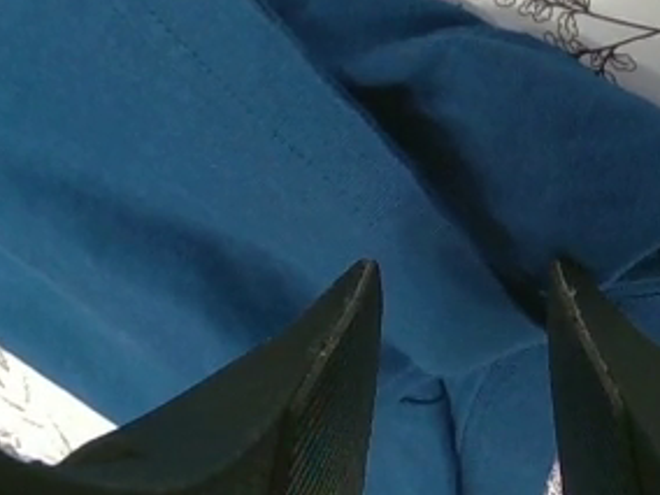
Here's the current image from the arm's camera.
Q: Of pixel [342, 177] and pixel [212, 349], which is a longer way from the camera? Tell me briefly.
A: Pixel [212, 349] is further away.
Q: Need depth of pixel [500, 289] from the camera. Tell me briefly.
A: 15.3 centimetres.
Q: How far apart are pixel [589, 205] and pixel [500, 289] in real space, point to point? Tell me briefly.
A: Approximately 2.3 centimetres.
Q: How far away from the viewer does pixel [589, 205] sit? Tell me briefly.
A: Approximately 13.8 centimetres.
Q: Find the depth of pixel [319, 101]. Tell me briefly.
A: Maybe 15.2 centimetres.
Q: How far away does pixel [203, 335] sit from the point where this was shot? Tell me briefly.
A: The camera is 20.6 centimetres from pixel [203, 335].
Q: depth from camera for pixel [110, 354]
Tell me briefly.
A: About 29.1 centimetres from the camera.
